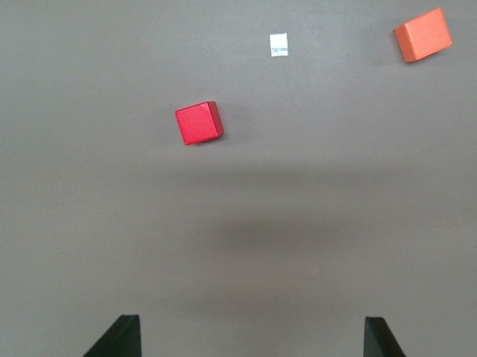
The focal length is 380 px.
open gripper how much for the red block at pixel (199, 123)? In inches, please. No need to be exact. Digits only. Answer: 2
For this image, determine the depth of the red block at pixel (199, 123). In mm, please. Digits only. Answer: 521
